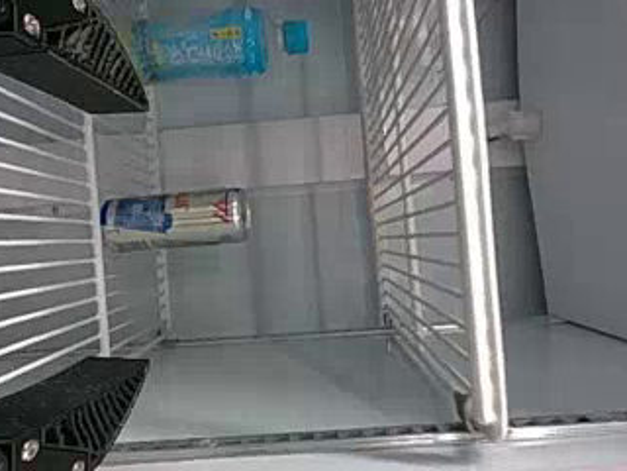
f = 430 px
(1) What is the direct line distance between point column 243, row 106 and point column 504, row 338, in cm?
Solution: 41.7 cm.
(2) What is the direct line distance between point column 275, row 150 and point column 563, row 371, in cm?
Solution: 38.8 cm.
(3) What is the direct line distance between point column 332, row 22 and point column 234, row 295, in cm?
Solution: 38.1 cm.
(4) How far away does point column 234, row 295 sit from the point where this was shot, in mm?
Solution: 560 mm.
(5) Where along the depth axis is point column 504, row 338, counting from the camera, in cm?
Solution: 44.9 cm.
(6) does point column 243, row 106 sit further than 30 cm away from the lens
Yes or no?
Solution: Yes.
